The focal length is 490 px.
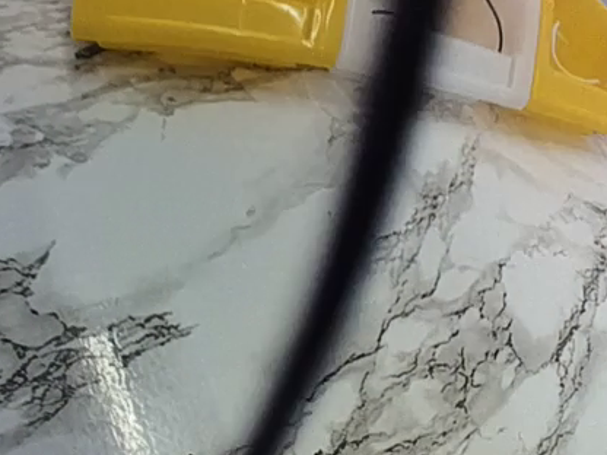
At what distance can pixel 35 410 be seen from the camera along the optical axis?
0.127 m

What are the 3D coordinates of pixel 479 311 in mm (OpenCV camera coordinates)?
(77, 36, 204)

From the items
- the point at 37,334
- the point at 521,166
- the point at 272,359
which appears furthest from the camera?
the point at 521,166

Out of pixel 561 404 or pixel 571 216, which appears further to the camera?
pixel 571 216

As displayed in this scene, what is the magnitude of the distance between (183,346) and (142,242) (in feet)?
0.136

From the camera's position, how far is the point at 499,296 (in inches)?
8.34

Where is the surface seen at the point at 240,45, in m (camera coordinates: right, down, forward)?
(-0.027, -0.080, 0.205)

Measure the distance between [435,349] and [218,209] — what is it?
0.101m

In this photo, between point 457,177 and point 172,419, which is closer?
point 172,419

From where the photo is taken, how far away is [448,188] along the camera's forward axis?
24.0 centimetres

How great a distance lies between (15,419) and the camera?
0.123 m

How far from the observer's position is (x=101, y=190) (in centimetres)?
17.7

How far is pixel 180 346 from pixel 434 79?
176mm

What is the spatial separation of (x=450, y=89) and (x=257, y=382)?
17.5cm

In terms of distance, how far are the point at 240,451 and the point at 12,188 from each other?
12.6 centimetres

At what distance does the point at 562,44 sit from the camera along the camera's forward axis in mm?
338

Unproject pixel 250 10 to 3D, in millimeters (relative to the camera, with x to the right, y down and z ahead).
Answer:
(-22, -95, 201)

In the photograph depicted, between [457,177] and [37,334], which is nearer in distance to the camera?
[37,334]

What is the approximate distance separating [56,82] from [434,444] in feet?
0.719

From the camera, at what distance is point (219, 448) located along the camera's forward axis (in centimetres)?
14.0

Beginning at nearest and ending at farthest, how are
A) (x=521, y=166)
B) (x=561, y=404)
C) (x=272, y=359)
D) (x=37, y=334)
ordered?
(x=37, y=334)
(x=272, y=359)
(x=561, y=404)
(x=521, y=166)

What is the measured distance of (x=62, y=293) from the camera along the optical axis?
0.150m

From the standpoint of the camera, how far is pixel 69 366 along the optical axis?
13.8cm
